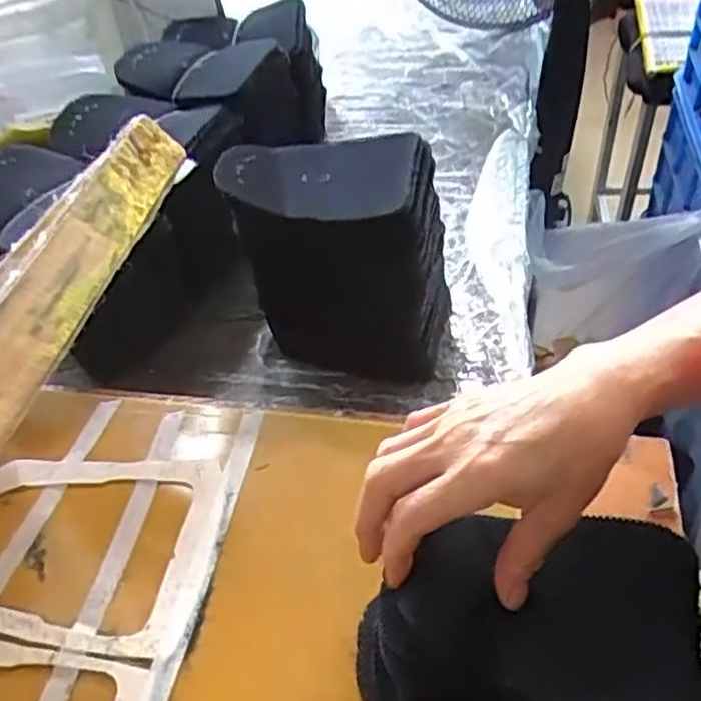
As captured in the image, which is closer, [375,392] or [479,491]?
[479,491]

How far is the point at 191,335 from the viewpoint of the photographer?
2.110ft

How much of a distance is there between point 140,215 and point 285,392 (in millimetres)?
274

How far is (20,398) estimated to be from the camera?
264mm

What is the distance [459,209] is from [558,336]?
534 mm

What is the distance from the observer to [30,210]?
55.2 centimetres

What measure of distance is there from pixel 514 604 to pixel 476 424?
9.2 cm

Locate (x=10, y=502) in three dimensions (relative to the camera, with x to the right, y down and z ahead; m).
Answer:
(-0.224, 0.100, 0.478)

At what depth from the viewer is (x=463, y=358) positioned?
0.59 m

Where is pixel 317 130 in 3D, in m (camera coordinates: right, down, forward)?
(-0.036, -0.245, 0.808)

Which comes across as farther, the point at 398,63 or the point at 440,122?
the point at 398,63

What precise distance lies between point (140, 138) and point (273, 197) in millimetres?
159

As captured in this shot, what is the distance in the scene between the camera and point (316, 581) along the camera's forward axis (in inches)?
16.64

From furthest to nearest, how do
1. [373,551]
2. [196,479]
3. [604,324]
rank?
[604,324] > [196,479] > [373,551]

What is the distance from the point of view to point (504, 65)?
94.8 centimetres

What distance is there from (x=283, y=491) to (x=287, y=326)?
198 mm

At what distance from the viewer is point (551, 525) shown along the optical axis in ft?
1.11

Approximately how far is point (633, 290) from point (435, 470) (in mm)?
841

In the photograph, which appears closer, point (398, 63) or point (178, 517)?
point (178, 517)

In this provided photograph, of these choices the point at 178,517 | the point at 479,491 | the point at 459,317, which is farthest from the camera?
the point at 459,317

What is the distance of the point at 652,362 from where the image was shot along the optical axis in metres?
0.35

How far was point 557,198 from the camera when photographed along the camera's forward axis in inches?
40.80

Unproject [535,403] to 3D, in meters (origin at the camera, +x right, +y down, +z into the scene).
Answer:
(0.088, 0.025, 0.345)
